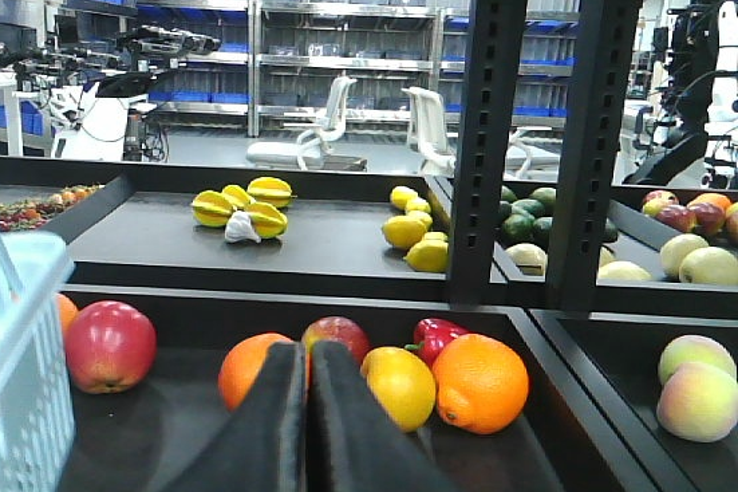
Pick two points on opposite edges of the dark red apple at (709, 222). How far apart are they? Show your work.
Physical size ≈ 6.9 cm
Edge pixels: (704, 202), (712, 235)
Apparent size = sqrt((712 - 704)^2 + (235 - 202)^2) = 34 px
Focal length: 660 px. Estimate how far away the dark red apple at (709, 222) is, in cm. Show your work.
Distance from the camera = focal length * physical size / apparent size = 660 * 6.9 / 34 = 133.9 cm
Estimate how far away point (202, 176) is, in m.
1.586
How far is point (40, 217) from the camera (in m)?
1.300
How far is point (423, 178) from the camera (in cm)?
154.3
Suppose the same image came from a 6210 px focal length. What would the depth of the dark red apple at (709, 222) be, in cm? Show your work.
Distance from the camera = focal length * physical size / apparent size = 6210 * 6.9 / 34 = 1260.3 cm
